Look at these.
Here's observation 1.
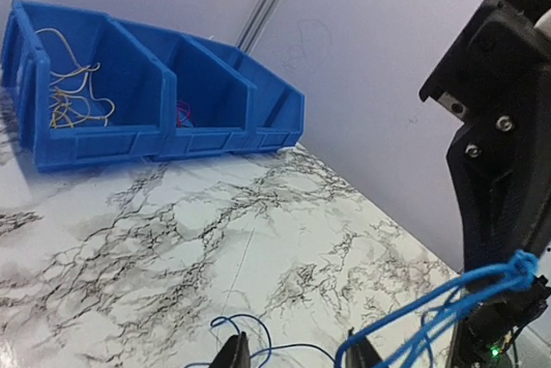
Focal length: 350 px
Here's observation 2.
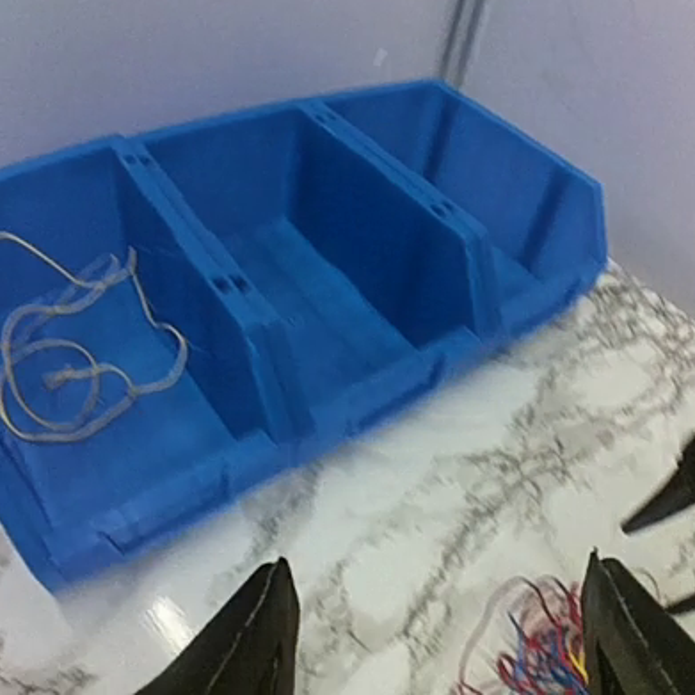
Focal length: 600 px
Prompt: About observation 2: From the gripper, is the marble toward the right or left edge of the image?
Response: Right

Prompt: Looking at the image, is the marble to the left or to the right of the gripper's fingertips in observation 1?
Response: Left

